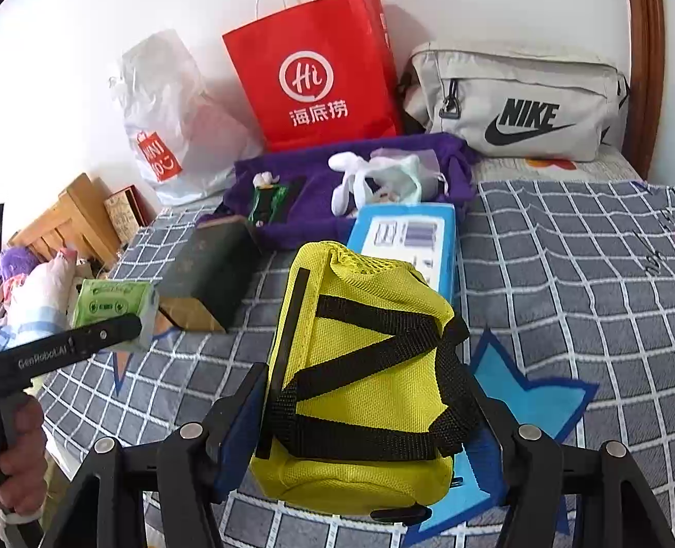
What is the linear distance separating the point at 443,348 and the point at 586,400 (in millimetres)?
162

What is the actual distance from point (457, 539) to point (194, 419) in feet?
0.775

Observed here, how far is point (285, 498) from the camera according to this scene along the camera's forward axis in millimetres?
87

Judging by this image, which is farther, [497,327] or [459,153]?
[459,153]

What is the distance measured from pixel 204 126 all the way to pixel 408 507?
550mm

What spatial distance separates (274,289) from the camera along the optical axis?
13.24 inches

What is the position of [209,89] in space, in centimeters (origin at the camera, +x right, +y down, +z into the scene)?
(-27.7, -38.8, 55.1)

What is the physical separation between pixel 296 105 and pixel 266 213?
0.611 feet

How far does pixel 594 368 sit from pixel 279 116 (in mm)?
534

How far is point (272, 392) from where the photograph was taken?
99 millimetres

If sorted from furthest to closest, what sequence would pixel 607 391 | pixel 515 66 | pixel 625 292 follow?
pixel 515 66
pixel 625 292
pixel 607 391

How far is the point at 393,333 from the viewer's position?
0.113 m

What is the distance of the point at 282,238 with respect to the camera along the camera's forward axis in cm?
35.9

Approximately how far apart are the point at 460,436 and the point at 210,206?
0.539 meters

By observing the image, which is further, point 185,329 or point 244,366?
point 185,329

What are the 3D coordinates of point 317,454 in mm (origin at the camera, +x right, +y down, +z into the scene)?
(-7, 56, 87)

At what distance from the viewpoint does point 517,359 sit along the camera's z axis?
210mm

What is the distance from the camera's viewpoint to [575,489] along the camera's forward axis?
0.050 m

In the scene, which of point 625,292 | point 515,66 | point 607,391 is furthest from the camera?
point 515,66

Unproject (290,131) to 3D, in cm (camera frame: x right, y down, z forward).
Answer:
(-8.1, -23.8, 49.2)

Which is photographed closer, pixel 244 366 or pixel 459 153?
pixel 244 366

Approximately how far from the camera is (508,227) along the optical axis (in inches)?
12.07

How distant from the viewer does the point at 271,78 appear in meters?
0.422
